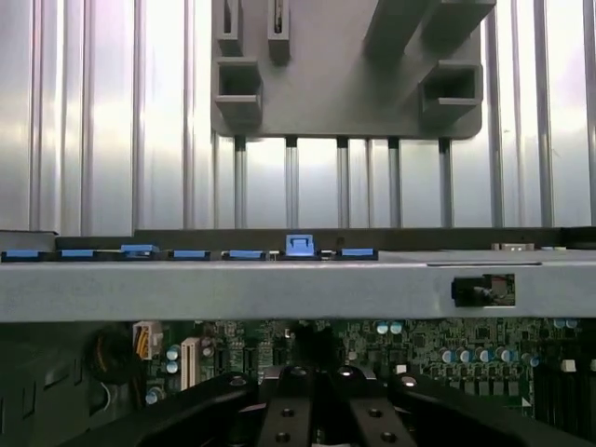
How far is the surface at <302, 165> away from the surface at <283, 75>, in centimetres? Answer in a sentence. The vector from the surface at <302, 165> to the surface at <283, 75> has a length of 7.0 centimetres.
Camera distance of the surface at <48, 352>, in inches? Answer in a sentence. In this image, the depth of the surface at <48, 352> is roughly 6.6 inches.
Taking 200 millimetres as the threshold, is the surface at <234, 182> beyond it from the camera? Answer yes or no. Yes
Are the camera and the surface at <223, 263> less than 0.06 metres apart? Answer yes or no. No
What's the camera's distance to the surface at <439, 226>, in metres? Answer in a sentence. The estimated depth of the surface at <439, 226> from the camera is 0.281 metres.
